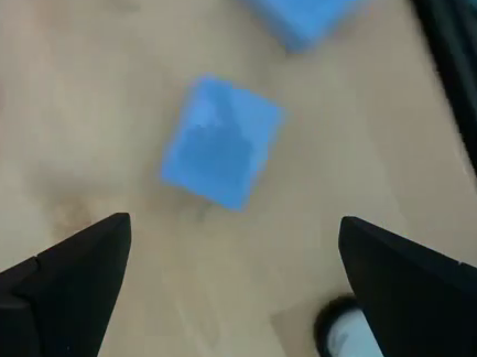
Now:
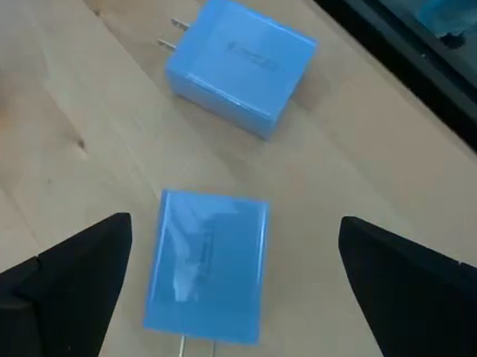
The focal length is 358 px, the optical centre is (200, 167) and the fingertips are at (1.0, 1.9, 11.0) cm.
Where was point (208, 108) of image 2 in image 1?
[254, 12]
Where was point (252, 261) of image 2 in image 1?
[254, 150]
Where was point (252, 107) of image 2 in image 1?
[290, 20]
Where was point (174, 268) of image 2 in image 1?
[192, 138]
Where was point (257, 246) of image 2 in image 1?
[261, 139]
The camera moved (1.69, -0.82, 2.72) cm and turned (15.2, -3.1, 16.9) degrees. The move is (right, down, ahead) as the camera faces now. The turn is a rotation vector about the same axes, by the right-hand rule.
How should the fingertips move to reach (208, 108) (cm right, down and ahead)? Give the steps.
In image 1: (254, 12)
Lens distortion: small
Without the rotation = (254, 12) rotated by (-15.2, 3.1, -16.9) degrees = (238, 103)
Shift in x = 238 - 208 = 30 px
Pixels from centre = 238 - 200 = 38 px
Depth = (focal length * move right - pixels from centre * move ahead) / shift = (358 * 1.69 - 38 * 2.72) / 30 = (605.02 - 103.36) / 30 = 501.66 / 30 = 16.7 cm
Right of the camera = (x - centre x) * depth / focal length = (208 - 200) * 16.7 / 358 = 0.4 cm
Down from the camera = (y - centre y) * depth / focal length = (108 - 167) * 16.7 / 358 = -2.8 cm
Offset = (right, down, depth) - fingertips = (0.4, -2.8, 16.7) - (1.0, 1.9, 11.0) = (-0.6, -4.7, 5.7) cm
Is that point where the fingertips would close? no
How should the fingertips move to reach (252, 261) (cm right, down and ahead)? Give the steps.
In image 1: (254, 150)
Lens distortion: small
Without the rotation = (254, 150) rotated by (-15.2, 3.1, -16.9) degrees = (282, 227)
Shift in y = 227 - 261 = -34 px
Pixels from centre = 227 - 167 = 60 px
Depth = (focal length * move down - pixels from centre * move ahead) / shift = (358 * (-0.82) - 60 * 2.72) / (-34) = (-293.56 - 163.2) / (-34) = -456.76 / (-34) = 13.4 cm
Right of the camera = (x - centre x) * depth / focal length = (252 - 200) * 13.4 / 358 = 1.9 cm
Down from the camera = (y - centre y) * depth / focal length = (261 - 167) * 13.4 / 358 = 3.5 cm
Offset = (right, down, depth) - fingertips = (1.9, 3.5, 13.4) - (1.0, 1.9, 11.0) = (0.9, 1.6, 2.4) cm
Is that point where the fingertips would close? no
